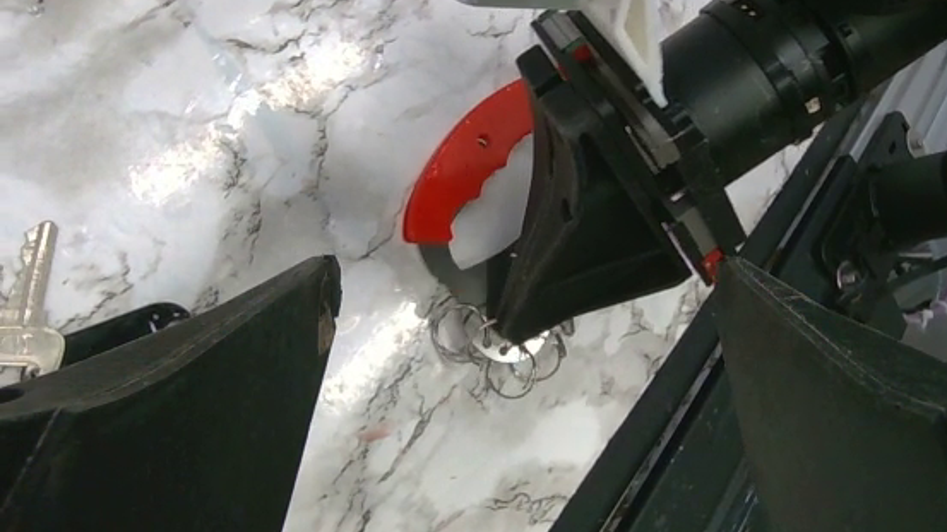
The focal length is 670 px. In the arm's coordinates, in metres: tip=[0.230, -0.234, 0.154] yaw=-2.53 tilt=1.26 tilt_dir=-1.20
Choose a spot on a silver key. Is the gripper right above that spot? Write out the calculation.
Silver key: pixel (31, 349)
Spot straight below the gripper: (324, 325)
Error right in the image ≈ -0.088 m
Error up in the image ≈ -0.013 m
Image right, in the arm's axes = (cos(yaw), sin(yaw)) = (cos(-2.53), sin(-2.53)) = (-0.819, -0.574)
Image up, in the arm's axes = (-sin(yaw), cos(yaw)) = (0.574, -0.819)
Move = error right × image right + error up × image up = -0.088 × (-0.819, -0.574) + (-0.013) × (0.574, -0.819) = (0.065, 0.061) m
Target = tip + move = (0.230, -0.234) + (0.065, 0.061) = (0.295, -0.173) m
Distance to move = √(0.065² + 0.061²) = 0.089 m
Lined up (within 0.02 m)? 0.089 ≥ 0.02, so no
